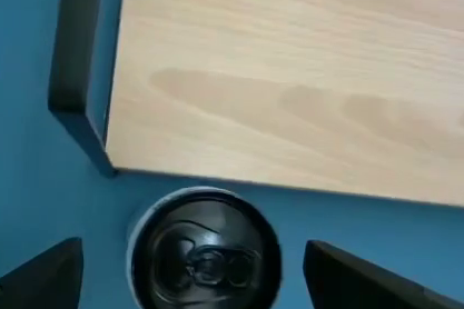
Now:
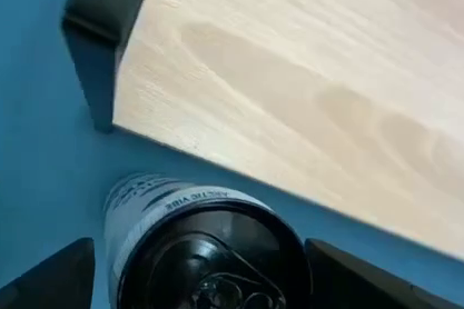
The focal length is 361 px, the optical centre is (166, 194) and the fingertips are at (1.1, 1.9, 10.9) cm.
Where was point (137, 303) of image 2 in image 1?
[149, 282]
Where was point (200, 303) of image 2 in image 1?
[196, 273]
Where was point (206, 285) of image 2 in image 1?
[197, 258]
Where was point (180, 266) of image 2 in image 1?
[174, 248]
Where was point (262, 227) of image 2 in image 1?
[230, 208]
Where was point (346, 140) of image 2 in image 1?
[316, 129]
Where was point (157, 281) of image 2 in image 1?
[160, 264]
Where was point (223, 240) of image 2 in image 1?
[202, 223]
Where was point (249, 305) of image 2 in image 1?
[233, 267]
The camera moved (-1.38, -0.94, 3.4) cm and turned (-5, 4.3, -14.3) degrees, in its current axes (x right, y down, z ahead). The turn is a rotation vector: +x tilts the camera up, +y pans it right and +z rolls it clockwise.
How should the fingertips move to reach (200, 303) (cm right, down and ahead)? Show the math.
Match in image 1: (196, 273)
Lens distortion: small
Without the rotation = (196, 273) rotated by (5, -4.3, 14.3) degrees = (153, 242)
Parallax in y = 242 − 303 = -61 px
Pixels from centre = 242 − 194 = 48 px
Depth = (focal length × move down − pixels from centre × move ahead) / parallax = (361 × (-0.94) − 48 × 3.4) / (-61) = (-339.34 − 163.2) / (-61) = -502.54 / (-61) = 8.2 cm
Right of the camera = (x − centre x) × depth / focal length = (200 − 166) × 8.2 / 361 = 0.8 cm
Down from the camera = (y − centre y) × depth / focal length = (303 − 194) × 8.2 / 361 = 2.5 cm
Offset = (right, down, depth) − fingertips = (0.8, 2.5, 8.2) − (1.1, 1.9, 10.9) = (-0.3, 0.6, -2.7) cm
Between the fingers? maybe
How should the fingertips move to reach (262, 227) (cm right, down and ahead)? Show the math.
Match in image 1: (230, 208)
Lens distortion: small
Without the rotation = (230, 208) rotated by (5, -4.3, 14.3) degrees = (201, 189)
Parallax in x = 201 − 262 = -61 px
Pixels from centre = 201 − 166 = 35 px
Depth = (focal length × move right − pixels from centre × move ahead) / parallax = (361 × (-1.38) − 35 × 3.4) / (-61) = (-498.18 − 119) / (-61) = -617.18 / (-61) = 10.1 cm
Right of the camera = (x − centre x) × depth / focal length = (262 − 166) × 10.1 / 361 = 2.7 cm
Down from the camera = (y − centre y) × depth / focal length = (227 − 194) × 10.1 / 361 = 0.9 cm
Offset = (right, down, depth) − fingertips = (2.7, 0.9, 10.1) − (1.1, 1.9, 10.9) = (1.6, -1.0, -0.8) cm
Between the fingers? maybe
